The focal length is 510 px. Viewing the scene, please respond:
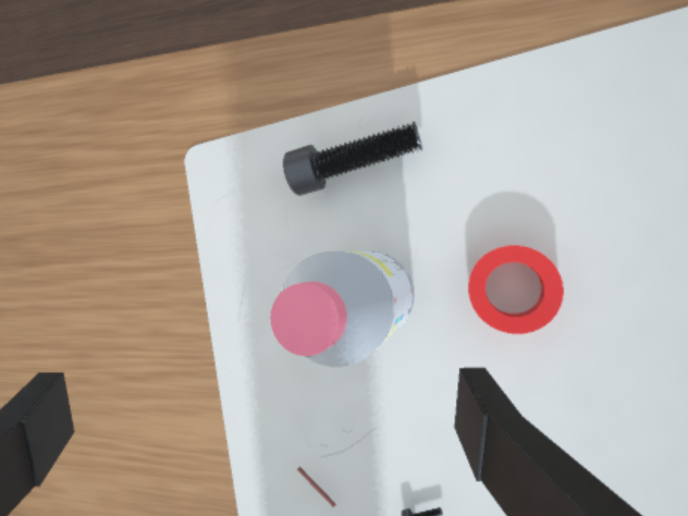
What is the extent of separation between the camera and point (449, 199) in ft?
1.093

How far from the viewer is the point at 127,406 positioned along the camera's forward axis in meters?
0.399

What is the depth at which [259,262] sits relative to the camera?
1.204 ft

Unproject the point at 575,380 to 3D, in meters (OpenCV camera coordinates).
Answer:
(0.135, 0.072, 0.317)

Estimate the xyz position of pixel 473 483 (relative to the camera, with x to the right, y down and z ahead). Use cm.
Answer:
(7.9, 14.0, 33.2)

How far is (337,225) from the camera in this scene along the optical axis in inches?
13.86

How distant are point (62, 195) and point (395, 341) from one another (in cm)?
30.1

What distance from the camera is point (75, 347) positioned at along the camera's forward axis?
41.1cm

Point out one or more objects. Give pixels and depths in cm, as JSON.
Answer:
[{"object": "bottle", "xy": [341, 308], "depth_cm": 21.4}, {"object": "bolt", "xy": [346, 157], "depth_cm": 32.7}]

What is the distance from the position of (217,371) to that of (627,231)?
11.18 inches

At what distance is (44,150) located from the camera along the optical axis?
1.372 feet

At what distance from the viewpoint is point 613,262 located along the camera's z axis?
1.020ft

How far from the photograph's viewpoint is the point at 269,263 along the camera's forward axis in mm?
365
